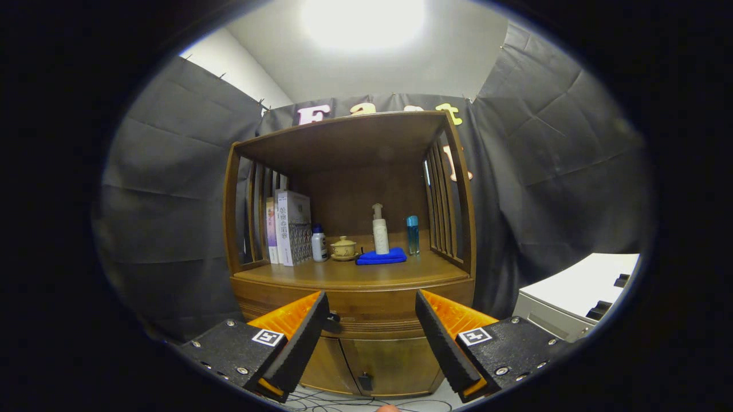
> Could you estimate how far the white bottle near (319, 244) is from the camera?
22.2 inches
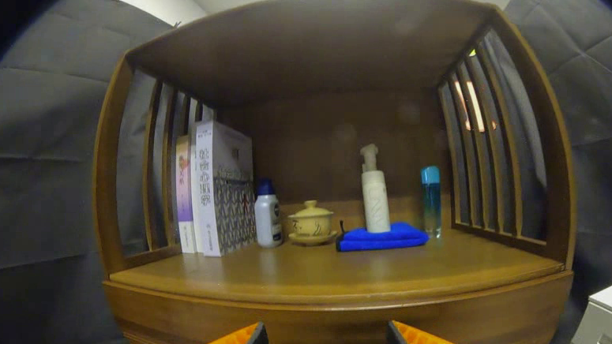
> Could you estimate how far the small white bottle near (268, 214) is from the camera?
17.3 inches
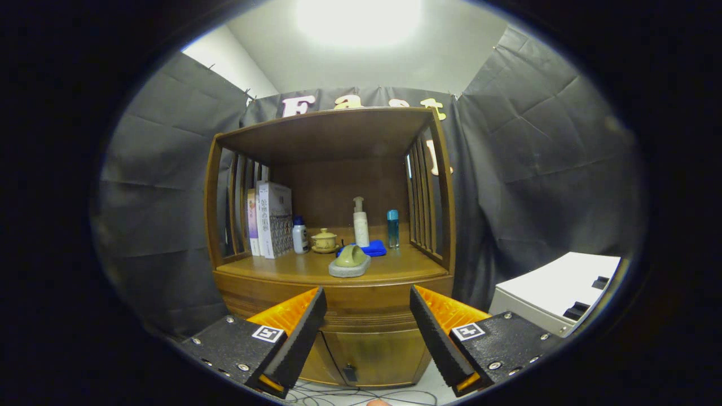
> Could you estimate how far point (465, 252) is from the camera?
42.9 inches
